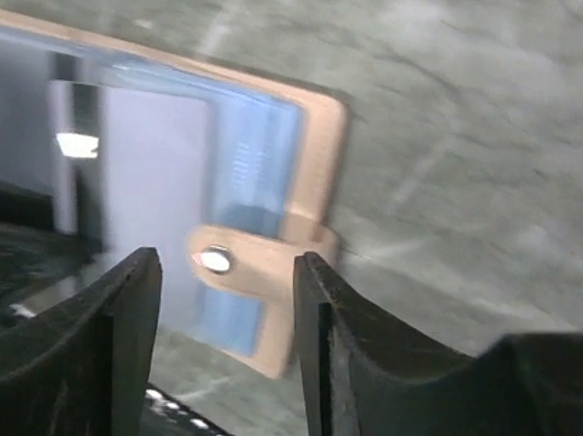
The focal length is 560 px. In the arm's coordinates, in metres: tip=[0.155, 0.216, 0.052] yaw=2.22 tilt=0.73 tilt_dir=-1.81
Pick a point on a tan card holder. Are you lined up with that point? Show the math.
Tan card holder: pixel (260, 274)
Where the gripper would land if it went straight down: (298, 208)
Gap right in the picture ~ -0.009 m
Gap up in the picture ~ -0.023 m
Picture right, in the arm's axes = (cos(yaw), sin(yaw)) = (cos(2.22), sin(2.22)) = (-0.605, 0.797)
Picture up, in the arm's axes = (-sin(yaw), cos(yaw)) = (-0.797, -0.605)
Move = gap right * picture right + gap up * picture up = -0.009 * (-0.605, 0.797) + (-0.023) * (-0.797, -0.605) = (0.024, 0.007) m
Goal = tip + move = (0.155, 0.216) + (0.024, 0.007) = (0.179, 0.223) m
Distance to move = sqrt(0.024**2 + 0.007**2) = 0.025 m
Lined up (within 0.02 m)? 0.025 >= 0.02, so no
